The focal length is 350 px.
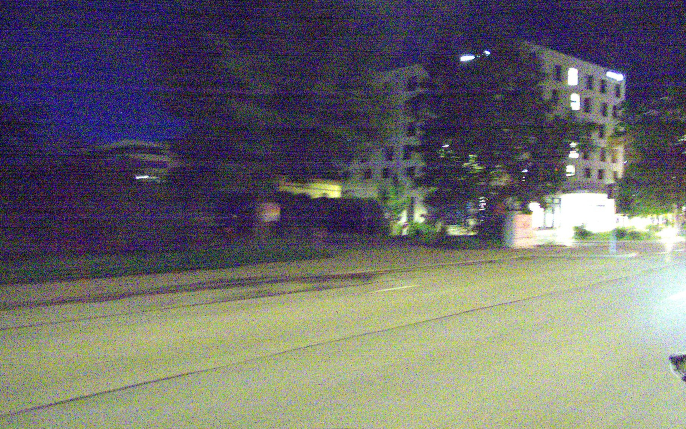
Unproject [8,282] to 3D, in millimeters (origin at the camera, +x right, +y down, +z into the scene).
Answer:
(-6395, 1194, 6674)

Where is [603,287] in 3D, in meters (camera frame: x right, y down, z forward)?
(5.48, 1.43, 7.47)

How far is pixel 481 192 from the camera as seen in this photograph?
16.9 m

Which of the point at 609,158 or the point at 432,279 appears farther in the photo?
the point at 609,158

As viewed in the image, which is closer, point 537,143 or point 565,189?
point 537,143

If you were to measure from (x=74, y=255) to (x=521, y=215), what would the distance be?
16.9m

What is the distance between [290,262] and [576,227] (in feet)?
105

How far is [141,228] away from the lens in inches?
326

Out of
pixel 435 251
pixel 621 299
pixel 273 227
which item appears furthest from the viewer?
pixel 273 227

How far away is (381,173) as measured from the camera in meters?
48.6

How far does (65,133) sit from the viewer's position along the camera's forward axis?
58.4ft

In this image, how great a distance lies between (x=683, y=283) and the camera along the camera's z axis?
7.87 meters

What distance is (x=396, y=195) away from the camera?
4292 centimetres

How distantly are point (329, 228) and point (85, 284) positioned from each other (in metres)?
19.0

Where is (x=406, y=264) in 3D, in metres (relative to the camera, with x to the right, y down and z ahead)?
(1.76, 1.33, 10.26)

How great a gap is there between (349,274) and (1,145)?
1831cm

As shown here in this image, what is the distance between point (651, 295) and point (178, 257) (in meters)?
10.1

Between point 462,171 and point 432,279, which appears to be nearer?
point 432,279

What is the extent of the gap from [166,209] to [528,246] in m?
14.5

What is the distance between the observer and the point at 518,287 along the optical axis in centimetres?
725

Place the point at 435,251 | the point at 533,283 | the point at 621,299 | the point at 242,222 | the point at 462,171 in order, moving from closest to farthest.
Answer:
the point at 621,299 → the point at 533,283 → the point at 435,251 → the point at 462,171 → the point at 242,222

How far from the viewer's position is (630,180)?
30278 millimetres

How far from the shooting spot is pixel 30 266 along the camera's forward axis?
698 centimetres
